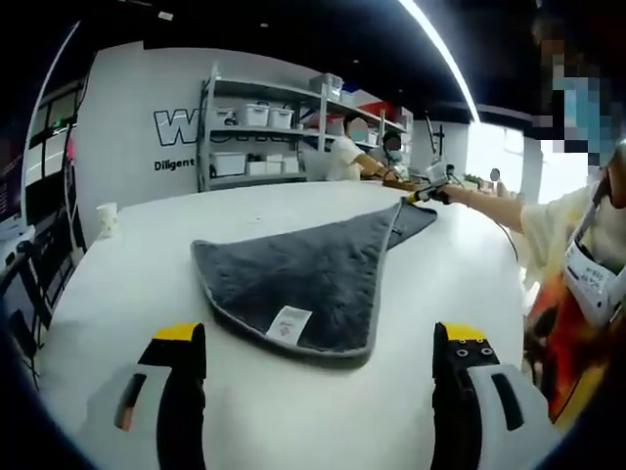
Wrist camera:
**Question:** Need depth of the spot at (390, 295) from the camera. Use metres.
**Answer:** 0.250 m.

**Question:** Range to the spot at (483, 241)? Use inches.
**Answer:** 17.8 in.

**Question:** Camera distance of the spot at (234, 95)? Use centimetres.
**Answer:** 212.0 cm.

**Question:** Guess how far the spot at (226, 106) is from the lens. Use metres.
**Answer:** 2.122 m.

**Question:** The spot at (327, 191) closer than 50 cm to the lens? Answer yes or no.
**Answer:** No.

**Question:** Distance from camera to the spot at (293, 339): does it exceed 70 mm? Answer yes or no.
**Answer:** Yes.

